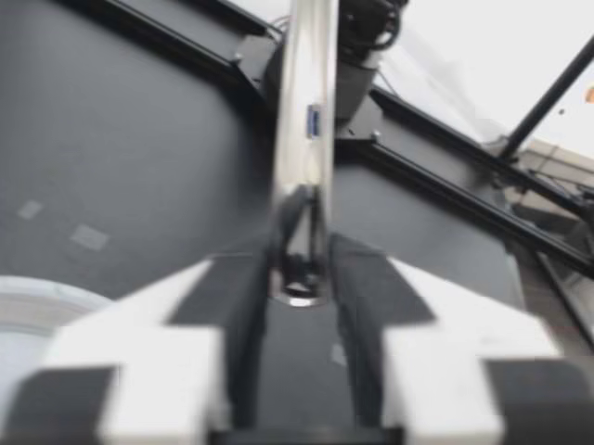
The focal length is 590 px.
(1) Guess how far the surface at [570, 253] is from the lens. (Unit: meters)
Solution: 0.762 m
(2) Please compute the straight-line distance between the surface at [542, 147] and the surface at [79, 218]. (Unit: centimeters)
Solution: 78.6 cm
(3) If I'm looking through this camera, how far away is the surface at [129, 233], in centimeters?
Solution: 45.0 cm
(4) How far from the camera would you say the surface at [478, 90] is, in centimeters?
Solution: 97.1 cm
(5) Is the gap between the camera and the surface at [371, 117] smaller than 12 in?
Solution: no
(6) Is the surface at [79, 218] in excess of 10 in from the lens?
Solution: yes
